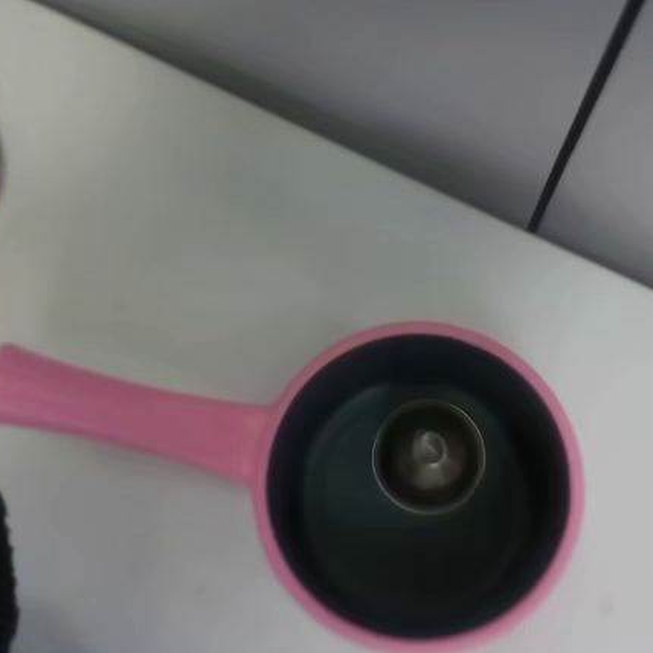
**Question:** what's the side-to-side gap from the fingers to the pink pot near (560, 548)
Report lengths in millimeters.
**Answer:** Right 43 millimeters.

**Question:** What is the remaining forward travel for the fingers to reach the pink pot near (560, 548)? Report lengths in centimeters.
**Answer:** 9.3 centimeters.

